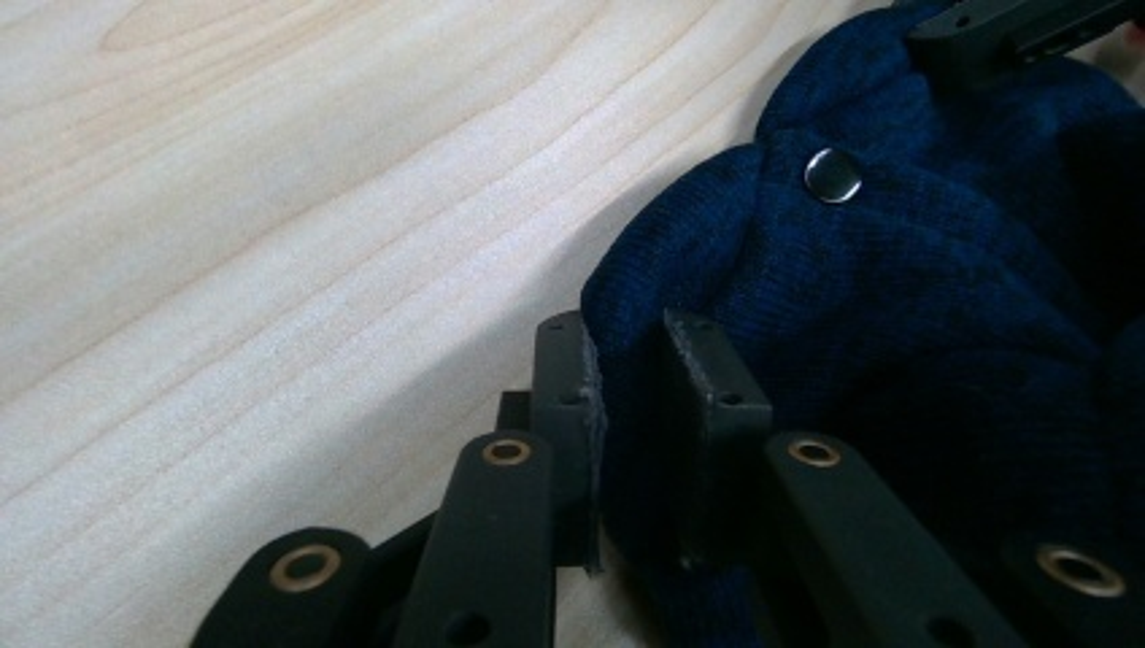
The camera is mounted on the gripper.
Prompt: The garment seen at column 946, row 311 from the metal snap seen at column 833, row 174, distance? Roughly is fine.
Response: approx. 30 mm

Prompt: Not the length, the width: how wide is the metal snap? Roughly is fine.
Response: approx. 10 mm

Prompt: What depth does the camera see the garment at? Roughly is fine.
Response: approx. 95 mm

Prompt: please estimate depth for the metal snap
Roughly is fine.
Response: approx. 103 mm

